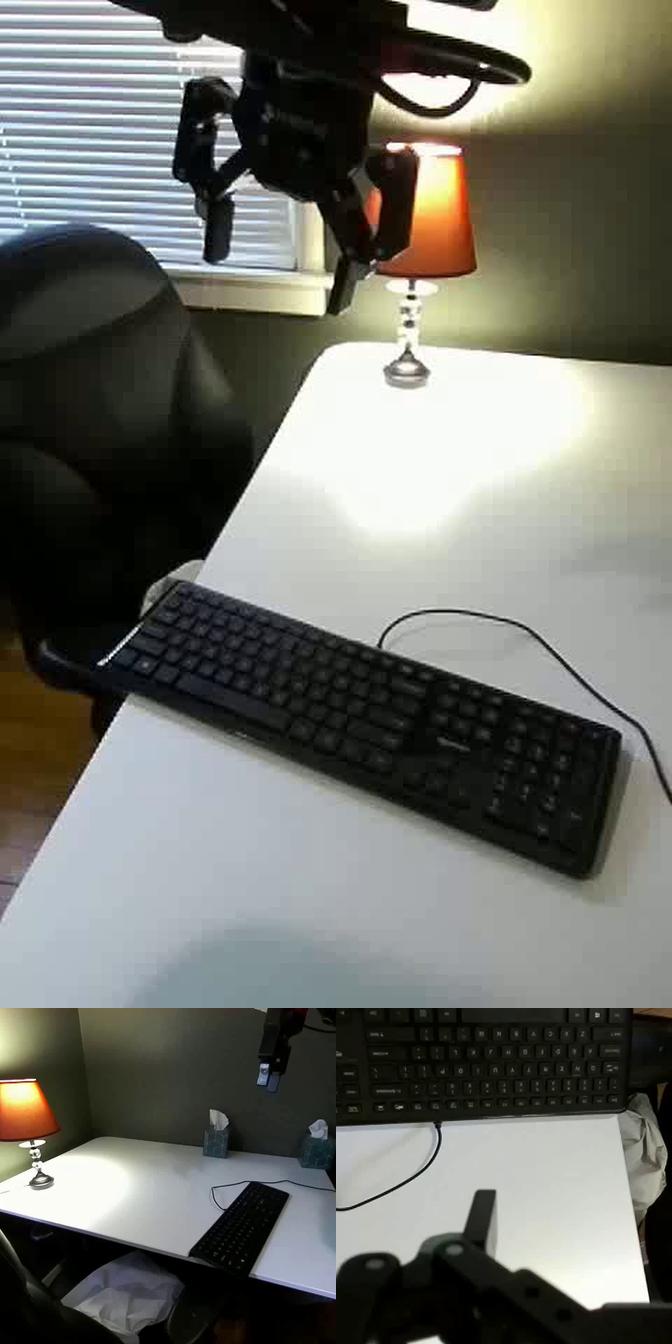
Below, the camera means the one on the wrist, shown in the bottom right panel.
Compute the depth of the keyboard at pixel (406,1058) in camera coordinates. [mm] About 466 mm.
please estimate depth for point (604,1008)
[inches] Point (604,1008) sits about 19.0 in away.
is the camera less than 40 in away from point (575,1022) Yes
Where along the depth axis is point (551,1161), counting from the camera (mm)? It's about 563 mm away.
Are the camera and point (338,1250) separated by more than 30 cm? Yes
